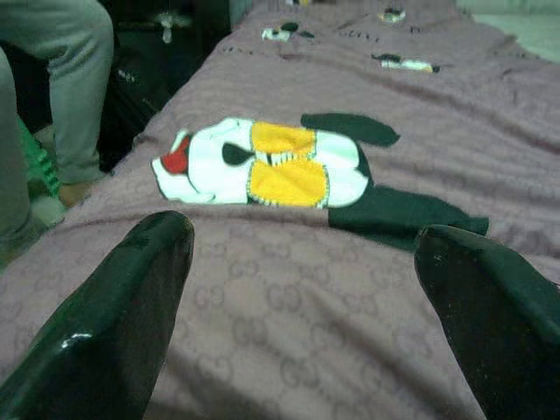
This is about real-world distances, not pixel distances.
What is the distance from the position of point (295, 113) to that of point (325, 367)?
33.5 cm

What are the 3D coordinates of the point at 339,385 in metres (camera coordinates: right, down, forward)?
(0.026, 0.076, 0.153)

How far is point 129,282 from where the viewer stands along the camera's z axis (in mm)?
64

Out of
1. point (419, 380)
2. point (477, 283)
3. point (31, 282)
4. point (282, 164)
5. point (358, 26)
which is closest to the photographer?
point (477, 283)

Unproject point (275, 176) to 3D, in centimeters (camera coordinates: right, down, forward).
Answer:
(-0.5, -2.7, 30.6)

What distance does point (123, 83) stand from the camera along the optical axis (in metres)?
1.026

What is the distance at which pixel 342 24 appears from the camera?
89.5 centimetres

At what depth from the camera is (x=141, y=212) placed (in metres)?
0.260

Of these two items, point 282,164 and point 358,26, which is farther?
point 358,26

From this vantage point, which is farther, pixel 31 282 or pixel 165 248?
pixel 31 282

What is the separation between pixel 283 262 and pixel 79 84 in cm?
88.0

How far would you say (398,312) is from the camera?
0.170m

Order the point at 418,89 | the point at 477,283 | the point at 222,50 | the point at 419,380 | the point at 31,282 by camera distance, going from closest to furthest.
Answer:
the point at 477,283, the point at 419,380, the point at 31,282, the point at 418,89, the point at 222,50

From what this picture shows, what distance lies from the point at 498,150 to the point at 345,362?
11.63 inches

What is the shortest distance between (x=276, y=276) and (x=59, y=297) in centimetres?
11.8

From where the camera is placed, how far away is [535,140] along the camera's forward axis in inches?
14.43

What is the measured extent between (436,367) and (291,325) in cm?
6.5

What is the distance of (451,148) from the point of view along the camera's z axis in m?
0.352

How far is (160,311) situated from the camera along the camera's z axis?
0.251 ft

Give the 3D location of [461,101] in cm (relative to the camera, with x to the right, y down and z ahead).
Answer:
(23.2, -13.7, 45.6)

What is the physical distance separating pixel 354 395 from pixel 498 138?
0.332 m

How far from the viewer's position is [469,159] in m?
0.331
